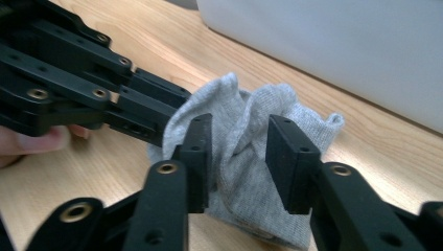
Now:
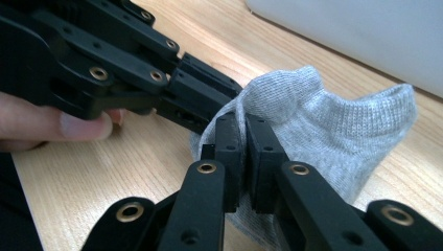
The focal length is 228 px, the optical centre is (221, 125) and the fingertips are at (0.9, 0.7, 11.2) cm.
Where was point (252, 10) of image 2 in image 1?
[208, 26]
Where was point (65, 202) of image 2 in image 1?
[38, 214]
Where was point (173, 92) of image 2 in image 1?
[119, 106]
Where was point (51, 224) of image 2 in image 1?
[26, 234]
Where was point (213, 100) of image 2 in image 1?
[157, 112]
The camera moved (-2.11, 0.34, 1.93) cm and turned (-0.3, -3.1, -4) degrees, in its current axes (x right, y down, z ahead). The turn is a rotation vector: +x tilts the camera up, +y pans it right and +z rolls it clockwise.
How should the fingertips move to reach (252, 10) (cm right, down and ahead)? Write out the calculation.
In image 1: (208, 26)
Lens distortion: small
Without the rotation = (208, 26) rotated by (0.3, 3.1, 4) degrees = (227, 24)
Parallax in x = 227 - 252 = -25 px
Pixels from centre = 227 - 221 = 6 px
Depth = (focal length * move right - pixels from centre * move ahead) / parallax = (228 * (-2.11) - 6 * 1.93) / (-25) = (-481.08 - 11.58) / (-25) = -492.66 / (-25) = 19.7 cm
Right of the camera = (x - centre x) * depth / focal length = (252 - 221) * 19.7 / 228 = 2.7 cm
Down from the camera = (y - centre y) * depth / focal length = (10 - 125) * 19.7 / 228 = -9.9 cm
From the fingertips = (right, down, depth) - fingertips = (2.7, -9.9, 19.7) - (0.9, 0.7, 11.2) = (1.8, -10.6, 8.5) cm
Would the fingertips close on that exact spot? no
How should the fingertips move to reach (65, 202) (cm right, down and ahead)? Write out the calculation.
In image 1: (38, 214)
Lens distortion: small
Without the rotation = (38, 214) rotated by (0.3, 3.1, 4) degrees = (52, 197)
Parallax in x = 52 - 65 = -13 px
Pixels from centre = 52 - 221 = -169 px
Depth = (focal length * move right - pixels from centre * move ahead) / parallax = (228 * (-2.11) - (-169) * 1.93) / (-13) = (-481.08 - (-326.17)) / (-13) = -154.91 / (-13) = 11.9 cm
Right of the camera = (x - centre x) * depth / focal length = (65 - 221) * 11.9 / 228 = -8.1 cm
Down from the camera = (y - centre y) * depth / focal length = (202 - 125) * 11.9 / 228 = 4.0 cm
From the fingertips = (right, down, depth) - fingertips = (-8.1, 4.0, 11.9) - (0.9, 0.7, 11.2) = (-9.0, 3.3, 0.7) cm
Would the fingertips close on that exact spot? no
